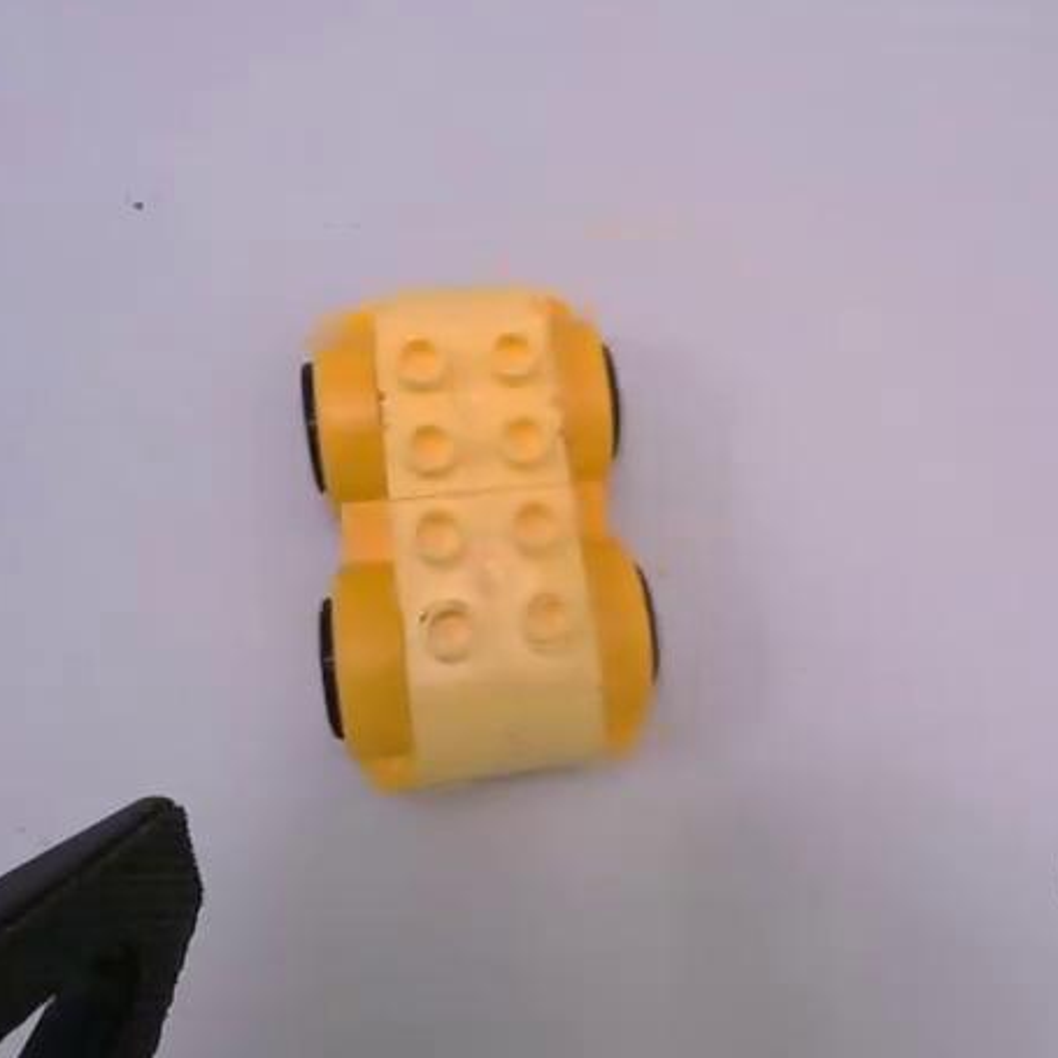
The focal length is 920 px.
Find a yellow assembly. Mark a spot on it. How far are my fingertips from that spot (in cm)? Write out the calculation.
Where the fingertips would meet: at (630, 844), depth ≈ 9.5 cm
Yellow assembly: at (489, 628), depth ≈ 15.2 cm
Ahead = object depth − fingertip depth = 15.2 − 9.5 = 5.7 cm
Right of the fingertips ≈ -2.3 cm
Down from the fingertips ≈ -1.5 cm
Straight-line distance = √(ahead² + right² + down²) = √(5.7² + (-2.3)² + (-1.5)²) = 6.3 cm
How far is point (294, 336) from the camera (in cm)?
20.1
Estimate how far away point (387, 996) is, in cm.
17.0
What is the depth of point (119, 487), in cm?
18.6
